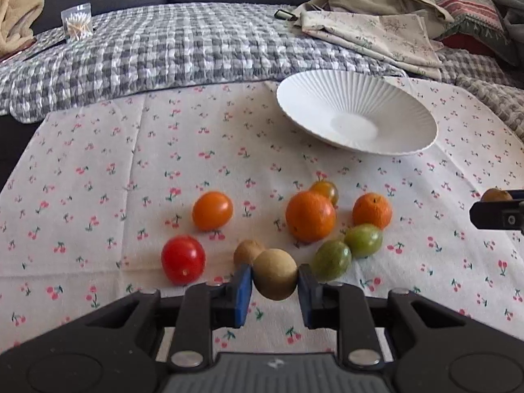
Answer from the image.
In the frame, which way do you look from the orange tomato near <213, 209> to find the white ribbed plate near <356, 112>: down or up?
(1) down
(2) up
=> 2
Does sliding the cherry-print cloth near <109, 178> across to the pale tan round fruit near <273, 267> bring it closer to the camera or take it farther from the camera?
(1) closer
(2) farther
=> 1
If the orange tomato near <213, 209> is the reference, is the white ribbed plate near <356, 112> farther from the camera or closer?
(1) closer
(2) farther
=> 2
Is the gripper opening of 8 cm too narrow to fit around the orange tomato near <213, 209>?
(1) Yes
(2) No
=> 2
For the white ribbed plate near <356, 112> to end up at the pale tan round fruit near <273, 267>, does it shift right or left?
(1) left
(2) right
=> 1
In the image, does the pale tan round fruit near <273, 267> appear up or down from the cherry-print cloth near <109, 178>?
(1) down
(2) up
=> 1
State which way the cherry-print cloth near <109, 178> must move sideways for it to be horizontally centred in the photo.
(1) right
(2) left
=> 1
